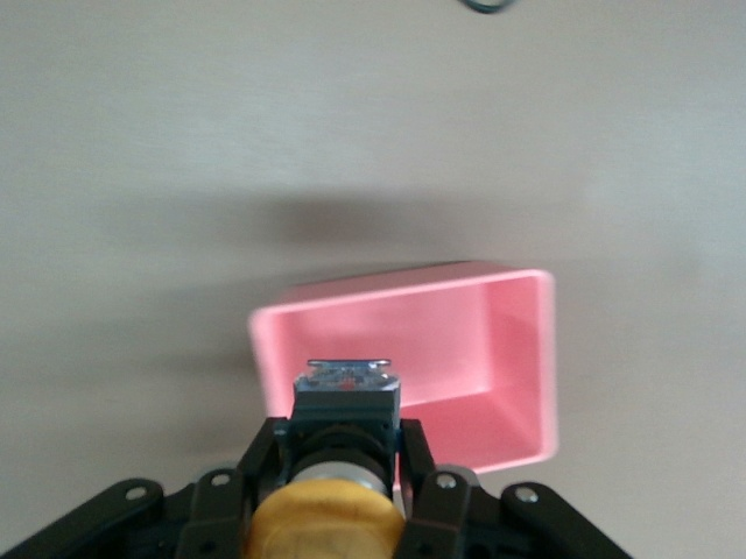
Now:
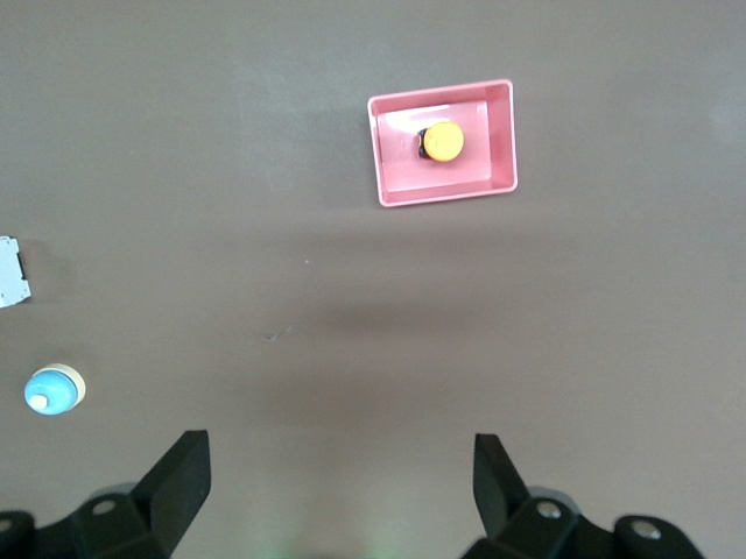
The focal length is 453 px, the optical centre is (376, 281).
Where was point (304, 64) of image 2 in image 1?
[143, 207]
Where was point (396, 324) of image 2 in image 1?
out of view
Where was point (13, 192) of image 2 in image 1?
out of view
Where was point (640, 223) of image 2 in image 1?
[710, 438]
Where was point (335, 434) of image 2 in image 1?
out of view
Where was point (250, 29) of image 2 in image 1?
[22, 140]
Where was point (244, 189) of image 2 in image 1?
[32, 432]
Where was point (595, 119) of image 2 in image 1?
[650, 291]
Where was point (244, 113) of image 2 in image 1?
[22, 297]
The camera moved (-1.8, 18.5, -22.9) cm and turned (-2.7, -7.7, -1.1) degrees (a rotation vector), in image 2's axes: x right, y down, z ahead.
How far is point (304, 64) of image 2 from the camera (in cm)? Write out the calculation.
Same point in image 1: (143, 207)
Lens distortion: small
With the camera's turn undone = (143, 207) rotated by (2.7, 7.7, 1.1) degrees = (215, 186)
Disparity in y = 186 - 64 = 122 px
Pixels from centre = 186 - 281 = -95 px
Depth = (focal length * move down - pixels from centre * move ahead) / disparity = (453 * 18.5 - (-95) * (-22.9)) / 122 = (8380.5 - 2175.5) / 122 = 6205 / 122 = 50.9 cm
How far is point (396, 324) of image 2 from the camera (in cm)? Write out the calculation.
Same point in image 1: out of view, so can't triangulate
Depth by eye ≈ 57.8 cm
